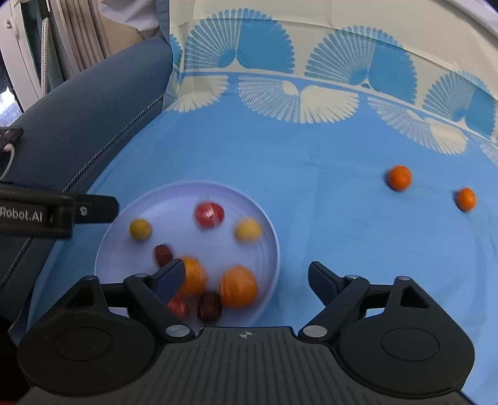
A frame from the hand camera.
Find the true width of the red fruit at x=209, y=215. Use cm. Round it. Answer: Around 3 centimetres across.
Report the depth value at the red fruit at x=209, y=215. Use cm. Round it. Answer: I'd say 25 centimetres.
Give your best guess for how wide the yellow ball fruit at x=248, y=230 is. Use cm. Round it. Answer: Approximately 3 centimetres.
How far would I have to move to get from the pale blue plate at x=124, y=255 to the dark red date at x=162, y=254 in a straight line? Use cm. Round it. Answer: Estimated: 6 centimetres.
